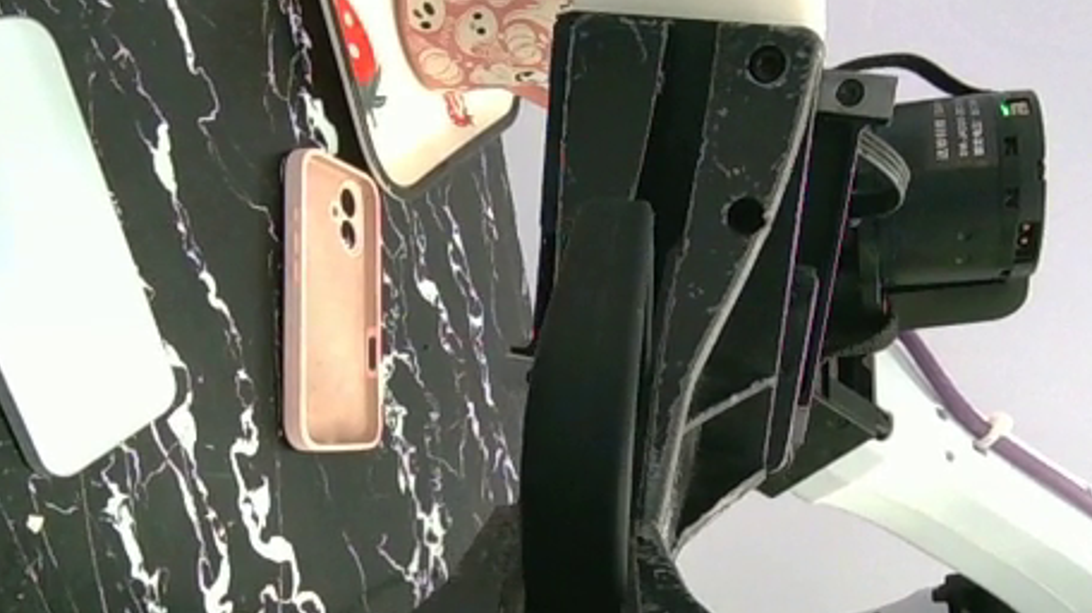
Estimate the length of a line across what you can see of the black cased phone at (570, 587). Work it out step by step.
True span ~ 1.1 cm
Endpoints: (524, 585), (622, 590)
Span in pixels = sqrt((622 - 524)**2 + (590 - 585)**2) = 98 px
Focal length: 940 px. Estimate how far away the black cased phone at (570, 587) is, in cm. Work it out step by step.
Depth = focal length * true span / span in pixels = 940 * 1.1 / 98 = 10.6 cm
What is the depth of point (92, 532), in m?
0.34
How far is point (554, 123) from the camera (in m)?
0.20
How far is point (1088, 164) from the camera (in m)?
0.71
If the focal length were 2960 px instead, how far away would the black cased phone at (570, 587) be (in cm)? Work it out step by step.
Depth = focal length * true span / span in pixels = 2960 * 1.1 / 98 = 33.2 cm
